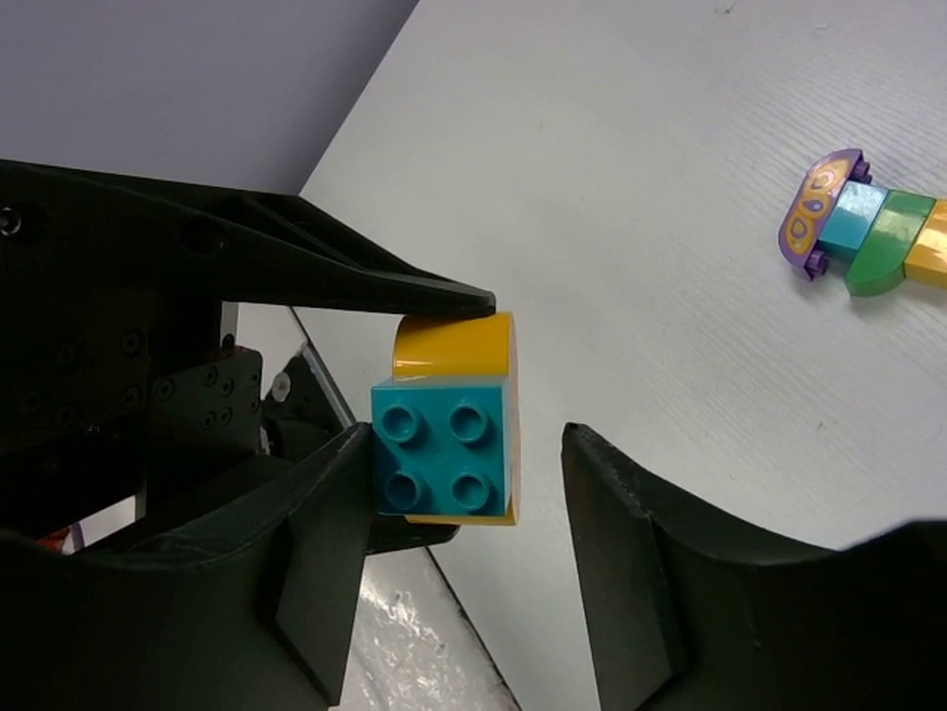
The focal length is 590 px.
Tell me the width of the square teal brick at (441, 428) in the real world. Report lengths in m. To grasp the square teal brick at (441, 428), the gripper must open about 0.032m.
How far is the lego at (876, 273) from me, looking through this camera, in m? Seen from the camera, the lego at (876, 273) lies at a depth of 0.272m.
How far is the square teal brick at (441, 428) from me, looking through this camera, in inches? Along the camera's viewing axis, the square teal brick at (441, 428) is 5.4in out.
